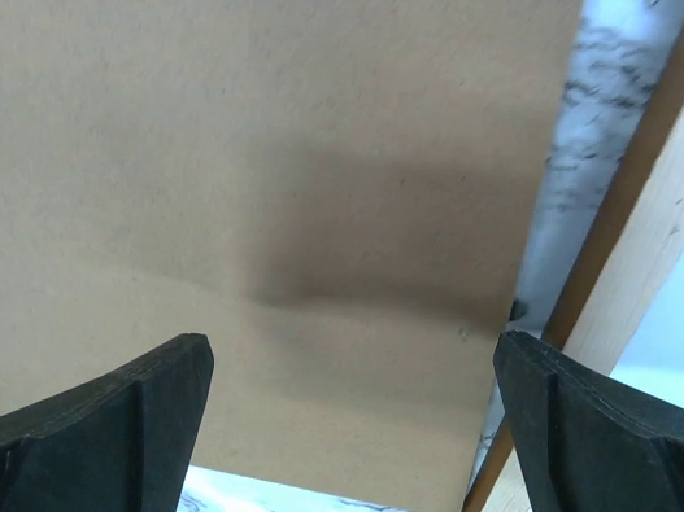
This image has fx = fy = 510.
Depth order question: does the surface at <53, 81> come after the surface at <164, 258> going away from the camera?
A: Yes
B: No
B: No
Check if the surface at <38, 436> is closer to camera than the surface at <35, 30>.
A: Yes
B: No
A: Yes
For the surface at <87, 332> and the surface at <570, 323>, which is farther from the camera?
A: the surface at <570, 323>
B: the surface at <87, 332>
B: the surface at <87, 332>
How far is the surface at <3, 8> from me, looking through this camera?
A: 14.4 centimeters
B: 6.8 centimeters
A: 14.4 centimeters
